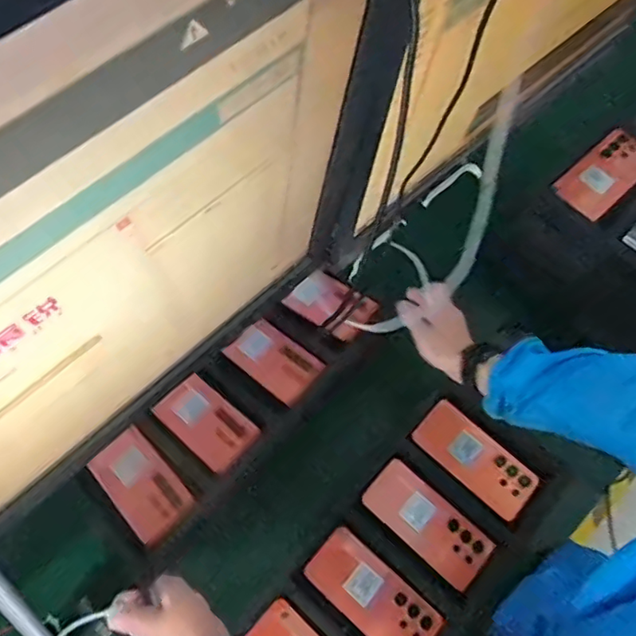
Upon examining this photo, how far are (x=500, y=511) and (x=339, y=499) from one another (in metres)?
0.21

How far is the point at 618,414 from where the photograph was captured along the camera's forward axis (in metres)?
0.47

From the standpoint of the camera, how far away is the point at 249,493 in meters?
0.72

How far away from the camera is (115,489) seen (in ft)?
2.29

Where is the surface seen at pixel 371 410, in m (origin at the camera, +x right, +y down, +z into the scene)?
(0.073, 0.128, 0.771)

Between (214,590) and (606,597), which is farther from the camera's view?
(214,590)

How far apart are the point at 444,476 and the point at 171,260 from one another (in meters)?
0.61

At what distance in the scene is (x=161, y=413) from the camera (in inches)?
29.30

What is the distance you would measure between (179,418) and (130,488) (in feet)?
0.34

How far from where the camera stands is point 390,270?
74.5cm

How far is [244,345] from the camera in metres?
0.79

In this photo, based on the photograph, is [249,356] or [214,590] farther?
[249,356]

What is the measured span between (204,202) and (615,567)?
416 millimetres

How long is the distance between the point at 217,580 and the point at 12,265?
608mm

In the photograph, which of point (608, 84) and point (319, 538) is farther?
point (608, 84)

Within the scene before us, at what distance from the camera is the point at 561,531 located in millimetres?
707

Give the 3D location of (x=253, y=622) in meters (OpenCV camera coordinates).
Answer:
(-0.076, 0.361, 0.665)

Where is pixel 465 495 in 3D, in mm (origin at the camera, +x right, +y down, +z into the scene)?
(194, 232, 733)

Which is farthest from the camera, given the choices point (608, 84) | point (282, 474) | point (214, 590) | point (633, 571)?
point (608, 84)

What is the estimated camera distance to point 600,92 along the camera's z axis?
0.95m

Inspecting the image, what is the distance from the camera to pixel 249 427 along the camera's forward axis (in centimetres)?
74.3

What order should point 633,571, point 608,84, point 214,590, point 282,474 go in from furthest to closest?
point 608,84 > point 282,474 > point 214,590 > point 633,571

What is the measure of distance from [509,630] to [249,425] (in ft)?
1.25
